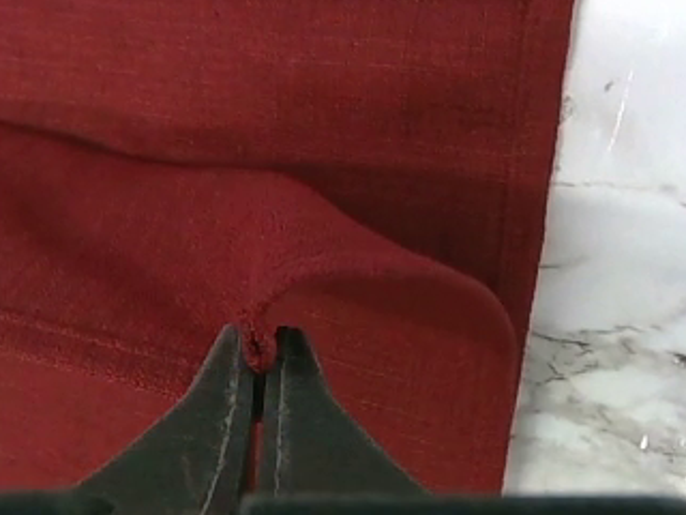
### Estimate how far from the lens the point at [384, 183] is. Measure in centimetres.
21.6 cm

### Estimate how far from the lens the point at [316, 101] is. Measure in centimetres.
21.9 cm

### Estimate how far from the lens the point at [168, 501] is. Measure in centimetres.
7.7 cm

